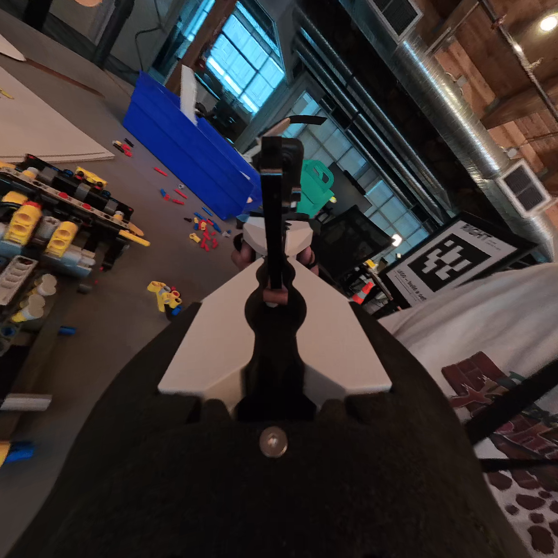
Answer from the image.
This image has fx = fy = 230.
**Question:** I'm wondering how far the point at (175, 237) is from the point at (443, 509). Use cm.
**Answer:** It's about 34.7 centimetres.

**Question:** Is it the case that the point at (443, 509) lies farther from the camera than the point at (175, 237)? (yes/no)
**Answer:** no

**Question:** How far away does the point at (436, 39) sit from the point where this was shot in cm?
**Answer:** It's roughly 266.9 centimetres from the lens.

**Question:** Nearer to camera: the point at (231, 149), or the point at (159, 383)?
**Answer:** Looks like the point at (159, 383).

**Question:** Please determine how far apart the point at (482, 119) and the point at (436, 39) are. Use cm.
**Answer:** About 129.9 centimetres.

**Question:** What's the depth to the point at (516, 377) in cm?
**Answer:** Close to 21.3 centimetres.

**Question:** Tell me the distance from the camera to the point at (482, 119). Use cm.
**Answer:** 326.4 centimetres, roughly.

